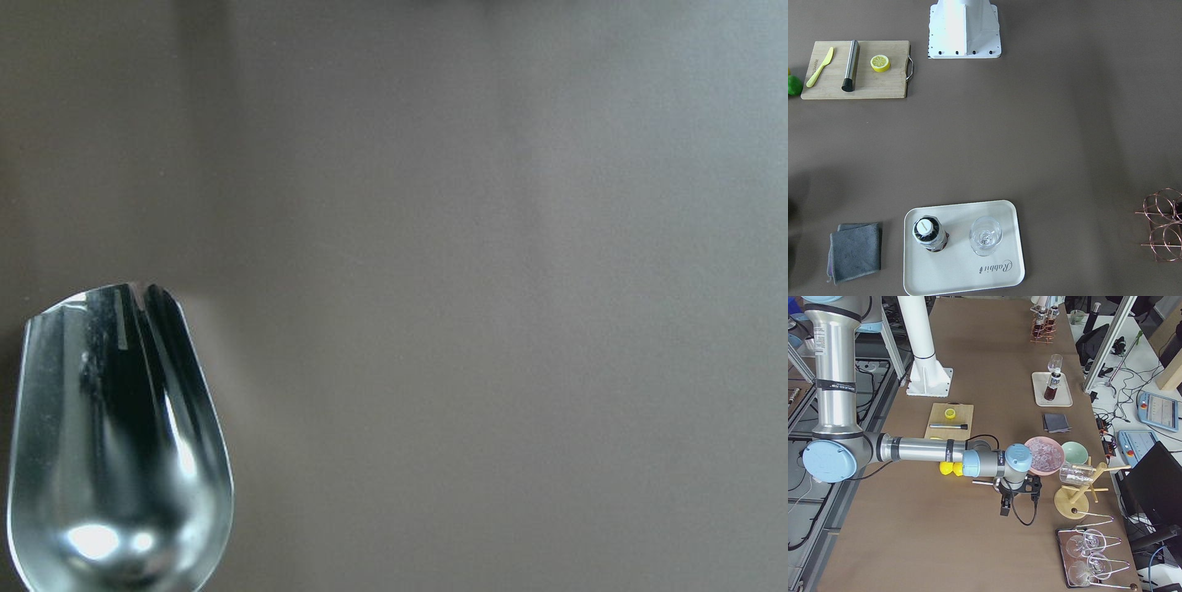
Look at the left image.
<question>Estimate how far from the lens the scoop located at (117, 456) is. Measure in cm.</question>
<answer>26.0 cm</answer>
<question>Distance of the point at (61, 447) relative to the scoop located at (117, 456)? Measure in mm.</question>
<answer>24 mm</answer>
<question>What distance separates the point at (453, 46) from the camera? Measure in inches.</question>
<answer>11.1 in</answer>
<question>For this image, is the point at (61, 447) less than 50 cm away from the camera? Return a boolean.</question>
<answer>true</answer>
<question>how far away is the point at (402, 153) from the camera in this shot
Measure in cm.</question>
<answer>28.3 cm</answer>
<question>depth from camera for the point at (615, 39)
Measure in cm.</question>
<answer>28.6 cm</answer>
